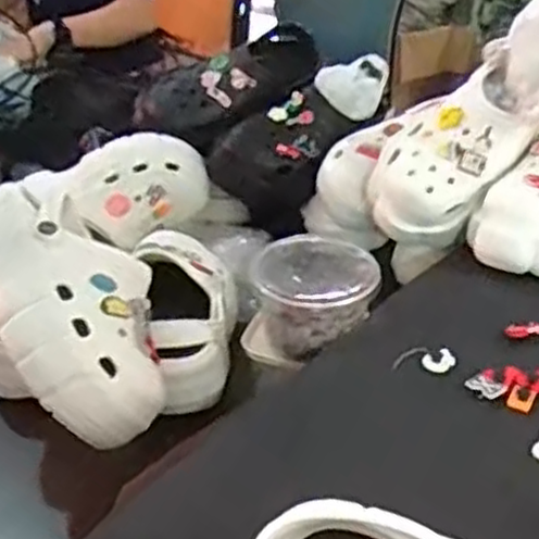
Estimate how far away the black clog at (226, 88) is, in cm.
105.8
